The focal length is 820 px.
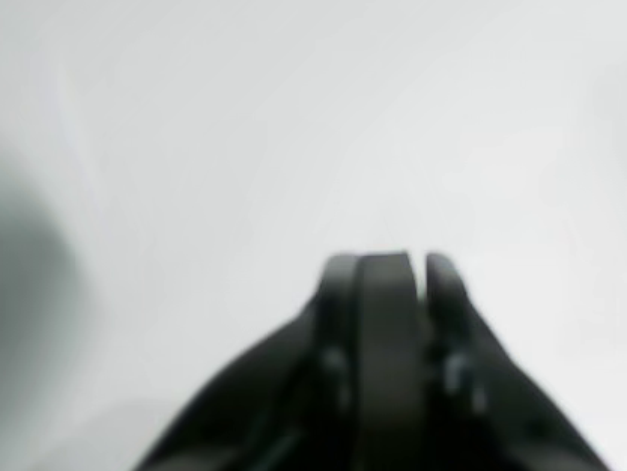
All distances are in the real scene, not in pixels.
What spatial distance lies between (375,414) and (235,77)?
0.127m

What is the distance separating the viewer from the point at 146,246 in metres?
0.192

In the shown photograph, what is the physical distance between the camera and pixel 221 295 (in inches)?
7.55

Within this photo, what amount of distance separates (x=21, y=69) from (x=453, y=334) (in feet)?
0.452

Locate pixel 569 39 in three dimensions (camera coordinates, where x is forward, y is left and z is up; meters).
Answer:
(0.215, -0.068, 0.051)

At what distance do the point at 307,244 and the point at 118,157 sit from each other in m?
0.048

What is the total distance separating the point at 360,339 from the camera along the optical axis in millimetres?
100

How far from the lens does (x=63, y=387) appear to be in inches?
7.24

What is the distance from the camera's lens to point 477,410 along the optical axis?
8.6 cm

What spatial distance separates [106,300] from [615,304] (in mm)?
124

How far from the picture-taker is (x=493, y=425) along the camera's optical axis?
0.082m

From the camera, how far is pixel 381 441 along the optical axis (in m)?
0.091

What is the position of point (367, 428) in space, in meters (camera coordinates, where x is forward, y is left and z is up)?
(0.091, -0.006, -0.022)

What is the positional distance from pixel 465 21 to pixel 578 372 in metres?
0.094

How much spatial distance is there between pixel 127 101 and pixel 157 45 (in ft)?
0.051

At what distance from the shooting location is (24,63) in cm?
19.6

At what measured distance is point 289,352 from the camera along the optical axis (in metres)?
0.096

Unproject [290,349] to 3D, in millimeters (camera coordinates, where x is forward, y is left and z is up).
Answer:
(97, 2, -14)
